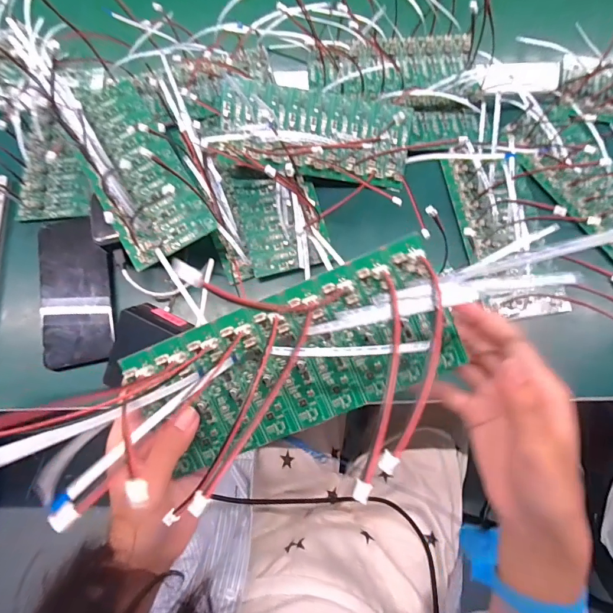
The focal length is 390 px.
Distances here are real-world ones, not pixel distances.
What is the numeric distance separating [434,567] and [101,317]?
478 mm

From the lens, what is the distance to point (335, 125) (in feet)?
1.318

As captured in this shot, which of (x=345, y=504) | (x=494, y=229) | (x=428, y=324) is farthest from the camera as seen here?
(x=345, y=504)

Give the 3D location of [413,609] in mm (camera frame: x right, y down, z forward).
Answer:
(115, 324, 414)

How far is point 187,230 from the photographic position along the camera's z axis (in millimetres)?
357

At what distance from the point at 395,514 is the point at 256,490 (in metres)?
0.177

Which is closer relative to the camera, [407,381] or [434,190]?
[407,381]

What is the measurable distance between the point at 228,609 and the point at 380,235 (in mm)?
383

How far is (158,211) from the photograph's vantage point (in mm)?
361

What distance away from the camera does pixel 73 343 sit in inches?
14.85

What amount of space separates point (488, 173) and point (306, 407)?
0.969 ft

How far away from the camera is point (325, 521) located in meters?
0.486

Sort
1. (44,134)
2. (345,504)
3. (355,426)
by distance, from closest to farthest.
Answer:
(44,134), (345,504), (355,426)

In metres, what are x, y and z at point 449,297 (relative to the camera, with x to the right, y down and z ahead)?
(0.069, -0.004, 0.188)

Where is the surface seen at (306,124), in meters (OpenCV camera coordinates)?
(0.000, -0.188, 0.398)

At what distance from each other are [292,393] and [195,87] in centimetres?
39.7

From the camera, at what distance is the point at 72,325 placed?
1.252 ft

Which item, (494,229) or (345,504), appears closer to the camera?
(494,229)

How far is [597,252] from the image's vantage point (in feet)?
1.307

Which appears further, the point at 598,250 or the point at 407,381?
the point at 598,250

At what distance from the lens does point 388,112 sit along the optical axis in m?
0.407

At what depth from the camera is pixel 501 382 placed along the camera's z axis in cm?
20.7

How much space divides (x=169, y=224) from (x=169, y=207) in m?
0.018
